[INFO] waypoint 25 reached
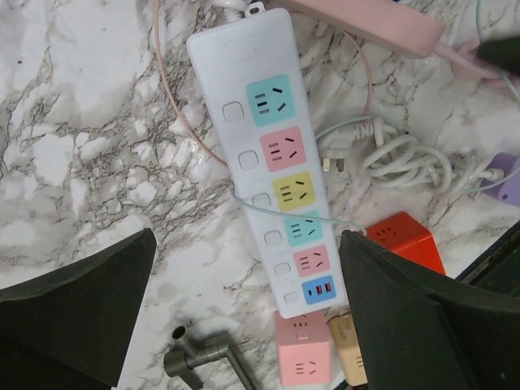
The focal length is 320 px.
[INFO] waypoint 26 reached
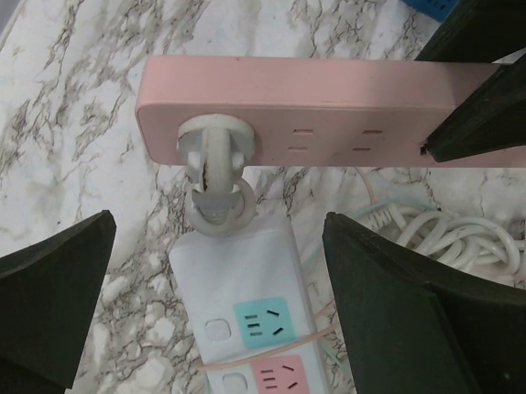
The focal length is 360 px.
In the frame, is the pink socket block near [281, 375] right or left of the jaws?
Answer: right
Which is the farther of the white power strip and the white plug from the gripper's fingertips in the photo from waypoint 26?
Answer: white power strip
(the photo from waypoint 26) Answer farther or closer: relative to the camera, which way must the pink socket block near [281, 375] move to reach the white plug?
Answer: closer
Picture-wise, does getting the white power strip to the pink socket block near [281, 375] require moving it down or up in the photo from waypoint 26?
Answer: down
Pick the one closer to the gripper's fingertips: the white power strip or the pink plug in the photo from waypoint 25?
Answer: white power strip
